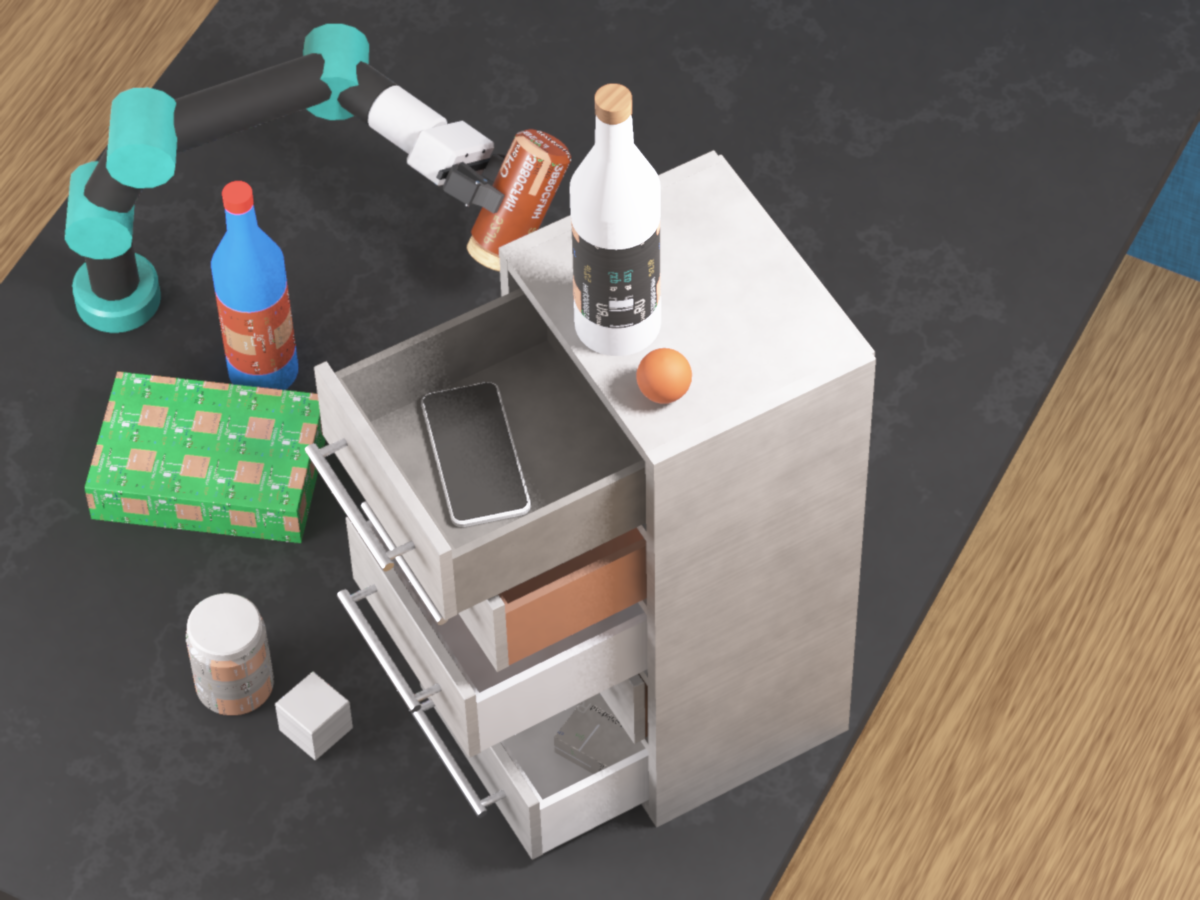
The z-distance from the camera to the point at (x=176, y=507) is 12.8 feet.
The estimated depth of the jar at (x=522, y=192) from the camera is 12.9 feet.
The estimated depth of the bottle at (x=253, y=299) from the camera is 12.7 feet.
